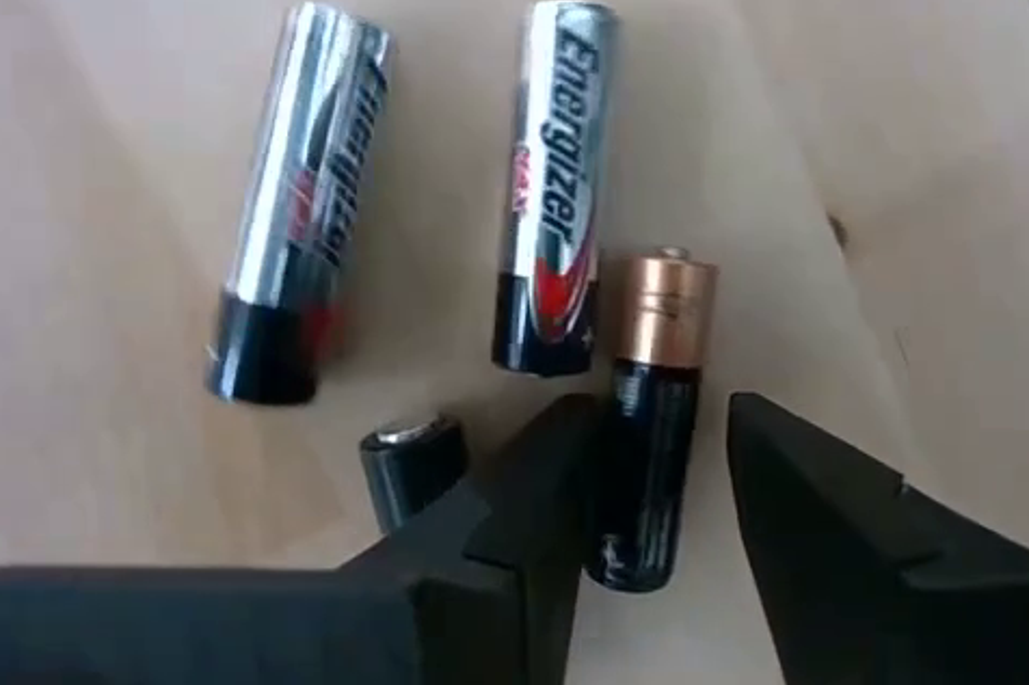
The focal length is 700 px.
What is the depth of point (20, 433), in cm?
8.8
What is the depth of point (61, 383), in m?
0.089
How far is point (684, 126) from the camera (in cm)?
10.5
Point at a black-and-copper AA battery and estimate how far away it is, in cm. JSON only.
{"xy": [669, 281], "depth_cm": 9.5}
